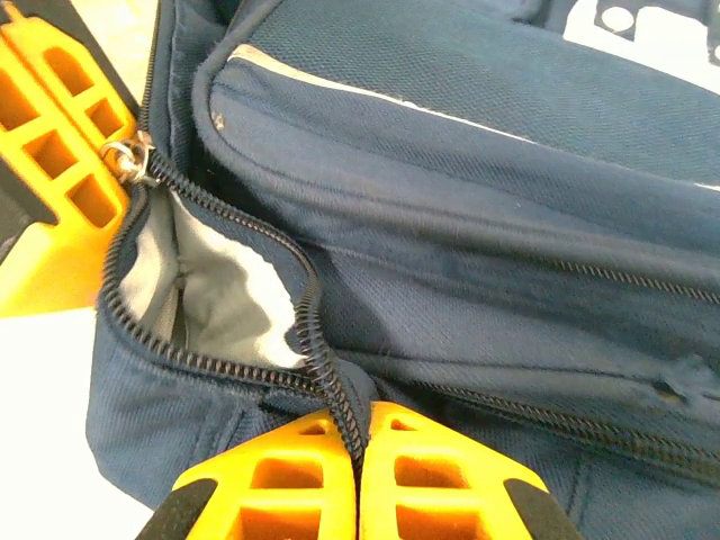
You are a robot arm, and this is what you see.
[request] How far is the spot at (125,106) located from the spot at (263,71)? [millimetres]
[reply] About 38 mm
[request] How far is the spot at (261,118) located from the spot at (250,377)? [millimetres]
[reply] About 71 mm
[request] How far is the spot at (169,273) located from the spot at (632,509)? [millimetres]
[reply] About 128 mm
[request] Please tell me the depth of the spot at (632,509) as seen from the camera. [millimetres]
[reply] About 108 mm
[request] How far back from the lens is the spot at (263,71)? [millimetres]
[reply] About 124 mm
[request] Can you tell how far the spot at (250,377) is from the camera? [millimetres]
[reply] About 85 mm
[request] What's the distance from my viewpoint to the spot at (261,118)? [millimetres]
[reply] About 120 mm
[request] So how far away from us is the spot at (169,273) in this picture? [millimetres]
[reply] About 109 mm
